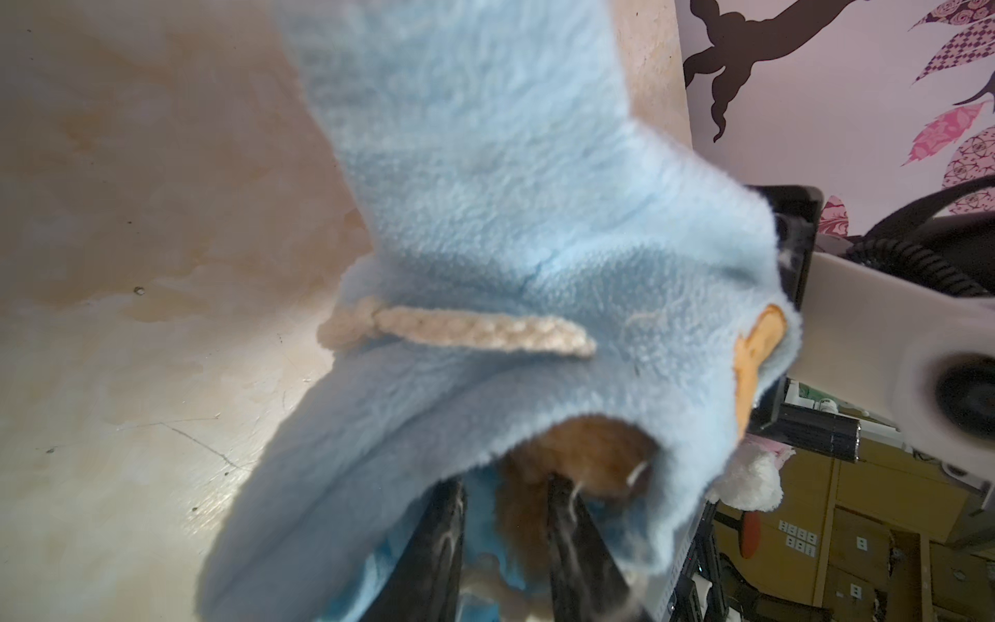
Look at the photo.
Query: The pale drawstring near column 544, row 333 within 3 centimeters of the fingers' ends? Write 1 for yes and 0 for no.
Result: 0
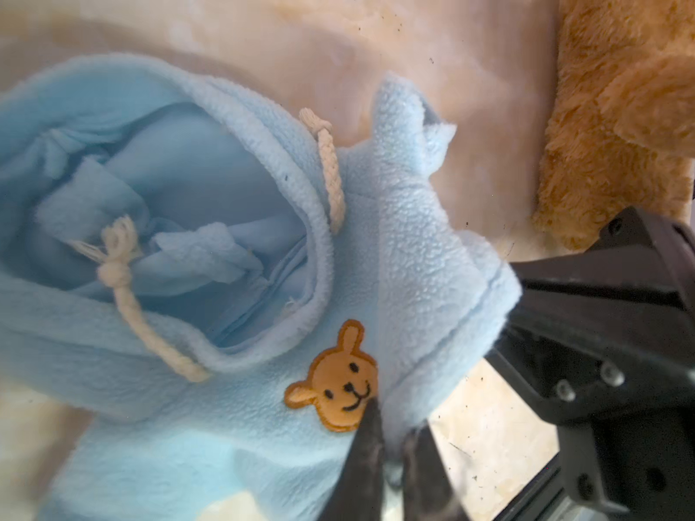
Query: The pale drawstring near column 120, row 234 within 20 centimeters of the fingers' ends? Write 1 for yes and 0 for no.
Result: 1
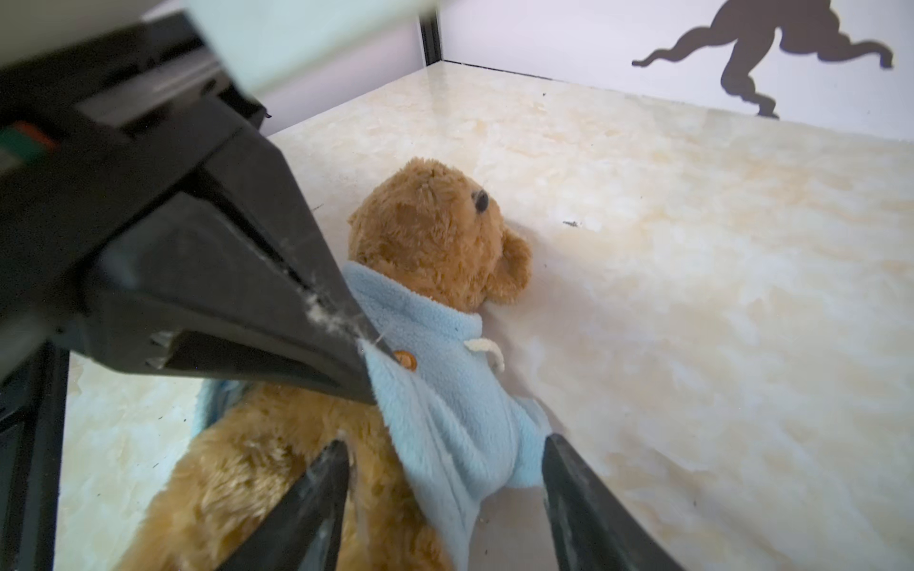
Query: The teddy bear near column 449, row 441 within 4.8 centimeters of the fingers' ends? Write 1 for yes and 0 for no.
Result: 1
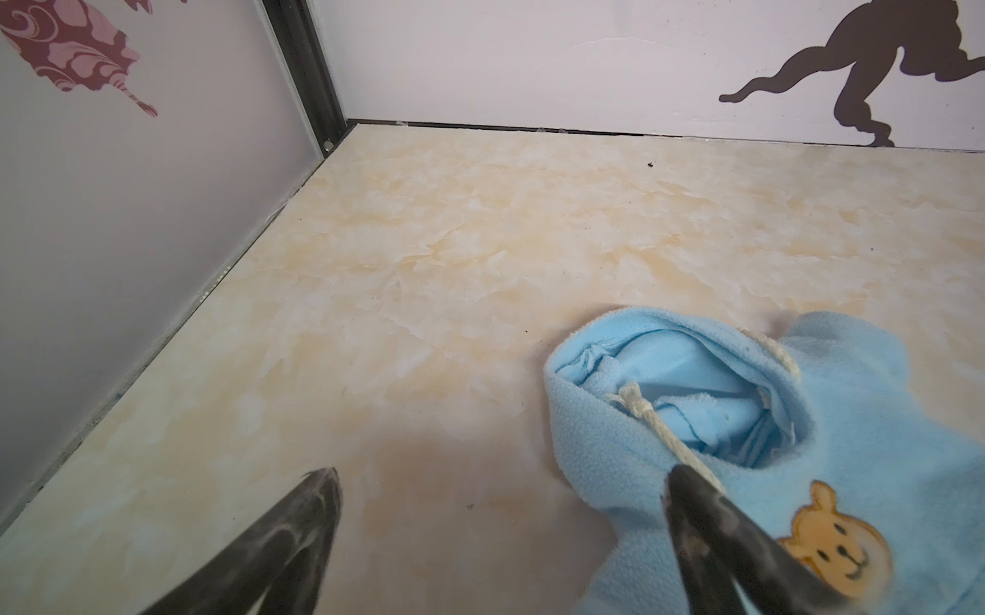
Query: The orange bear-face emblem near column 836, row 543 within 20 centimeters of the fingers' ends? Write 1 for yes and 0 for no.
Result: 1
